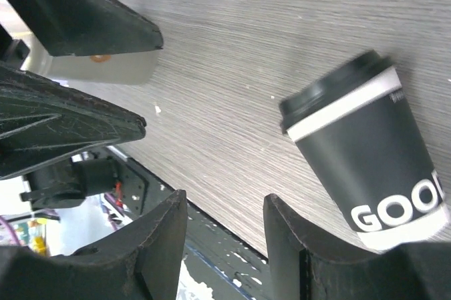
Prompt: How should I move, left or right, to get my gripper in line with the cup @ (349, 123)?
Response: From what I can see, right.

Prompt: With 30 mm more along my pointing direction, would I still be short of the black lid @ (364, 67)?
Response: Yep.

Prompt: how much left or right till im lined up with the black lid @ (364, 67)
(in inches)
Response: Roughly 3.3 in right.

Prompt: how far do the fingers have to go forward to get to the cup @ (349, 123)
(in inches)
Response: Roughly 1.9 in ahead of the tips.

